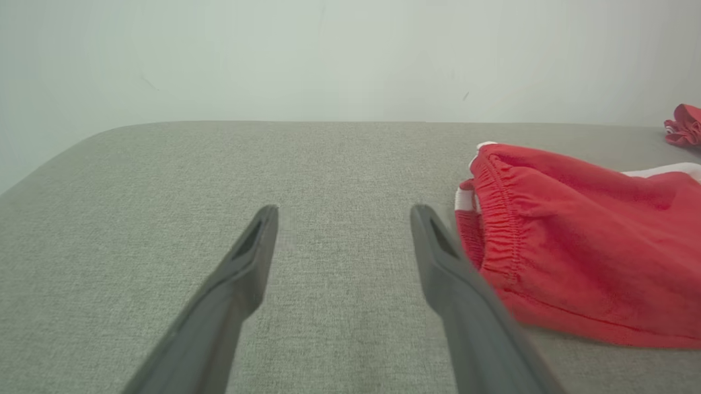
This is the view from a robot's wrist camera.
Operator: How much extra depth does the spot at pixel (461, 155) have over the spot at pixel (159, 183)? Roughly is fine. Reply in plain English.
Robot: Close to 2 inches.
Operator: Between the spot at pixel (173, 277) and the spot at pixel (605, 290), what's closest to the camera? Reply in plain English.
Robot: The spot at pixel (605, 290) is the nearer one.
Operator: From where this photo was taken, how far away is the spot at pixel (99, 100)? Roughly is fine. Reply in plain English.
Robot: Close to 23 inches.
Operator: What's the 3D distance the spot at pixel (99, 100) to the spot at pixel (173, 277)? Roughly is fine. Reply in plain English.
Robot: 22 inches or so.
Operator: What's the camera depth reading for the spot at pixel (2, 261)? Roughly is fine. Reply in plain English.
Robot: I'd estimate 9 inches.
